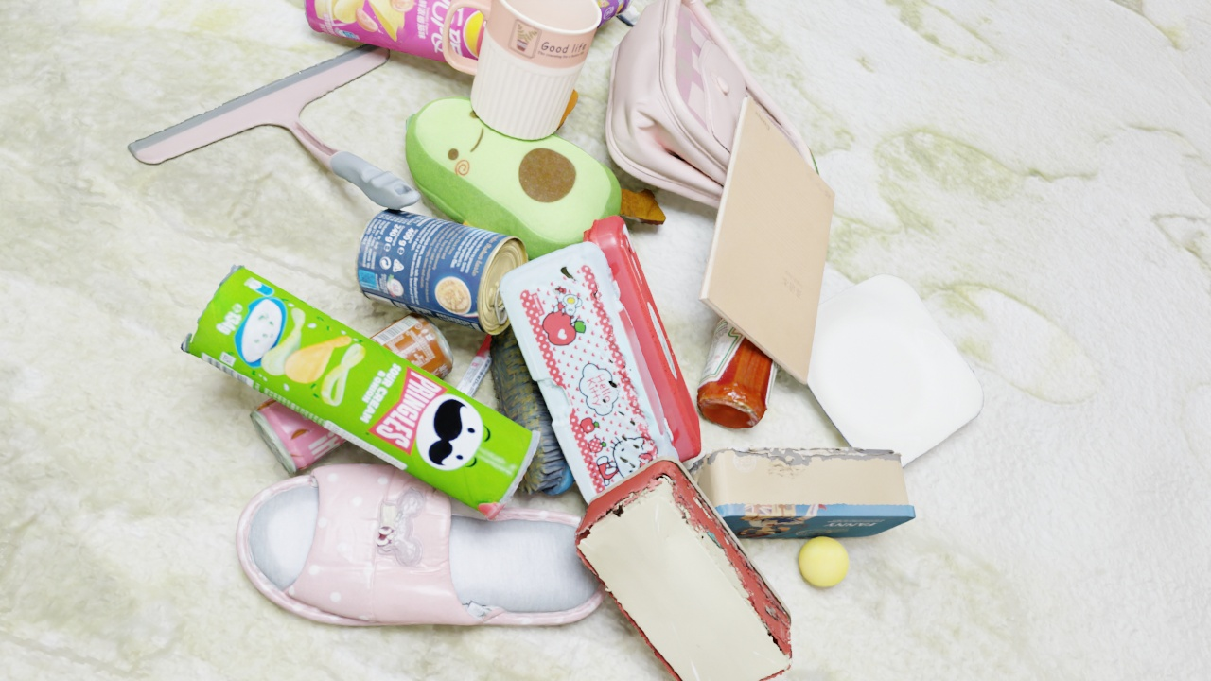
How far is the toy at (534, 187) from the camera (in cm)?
75.0
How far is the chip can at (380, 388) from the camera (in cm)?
59.7
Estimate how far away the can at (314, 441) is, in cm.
66.0
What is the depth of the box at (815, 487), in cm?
70.5
